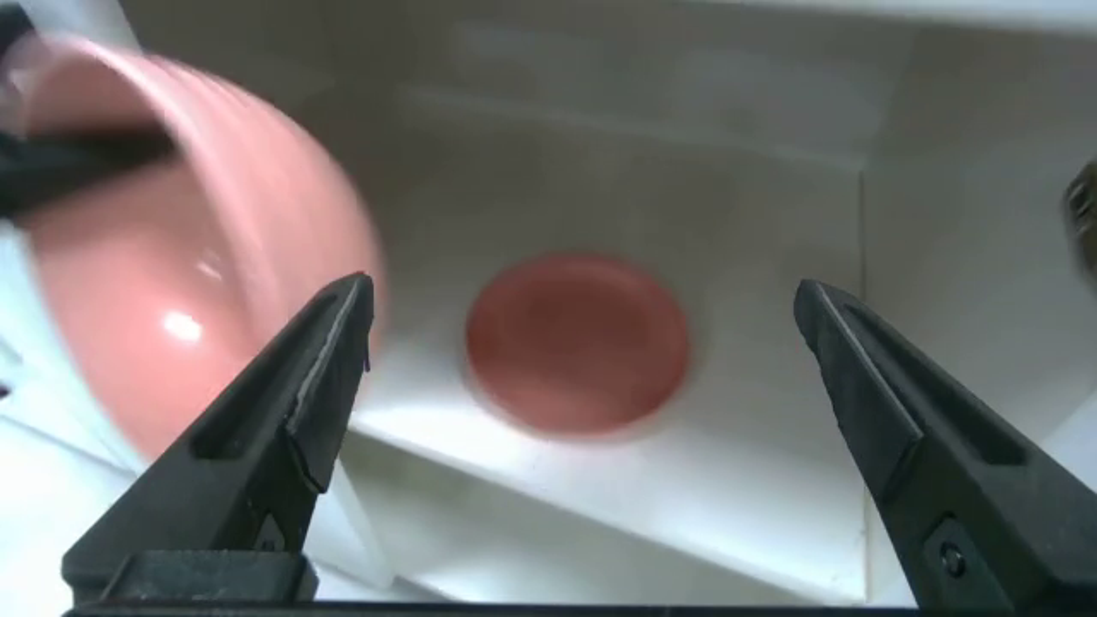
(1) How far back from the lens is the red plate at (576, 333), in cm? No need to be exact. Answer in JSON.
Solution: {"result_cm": 43}
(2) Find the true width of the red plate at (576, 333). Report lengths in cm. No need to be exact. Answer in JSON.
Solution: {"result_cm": 17}
